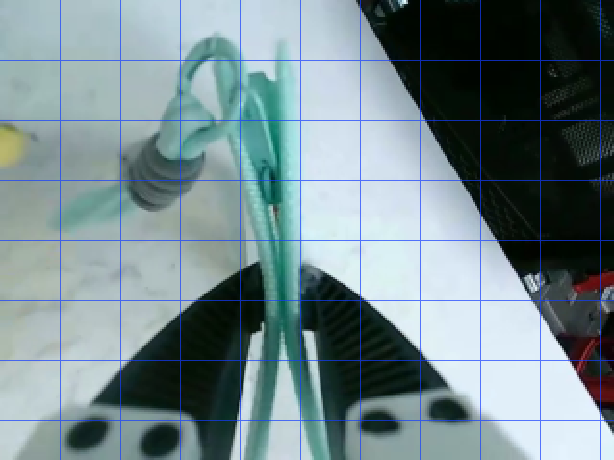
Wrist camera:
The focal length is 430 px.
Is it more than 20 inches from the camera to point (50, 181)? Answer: nope
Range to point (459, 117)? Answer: about 24.7 inches
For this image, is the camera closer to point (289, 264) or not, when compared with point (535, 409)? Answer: yep
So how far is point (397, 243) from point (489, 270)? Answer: about 5.1 inches
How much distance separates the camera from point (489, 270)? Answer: about 18.9 inches
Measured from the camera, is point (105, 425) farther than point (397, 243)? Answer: nope
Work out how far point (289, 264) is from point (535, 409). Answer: about 17.1 inches
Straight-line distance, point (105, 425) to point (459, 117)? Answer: about 25.1 inches
